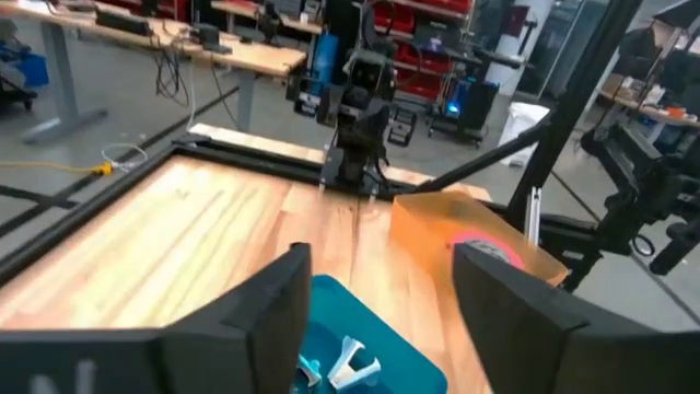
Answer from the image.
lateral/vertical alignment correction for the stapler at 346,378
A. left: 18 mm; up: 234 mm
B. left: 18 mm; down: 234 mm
B

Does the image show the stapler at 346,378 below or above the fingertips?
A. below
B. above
A

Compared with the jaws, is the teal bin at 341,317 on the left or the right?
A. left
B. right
A

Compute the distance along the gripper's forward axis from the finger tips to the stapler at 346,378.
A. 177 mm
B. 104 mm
A

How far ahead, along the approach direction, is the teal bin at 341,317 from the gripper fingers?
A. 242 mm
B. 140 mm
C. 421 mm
A

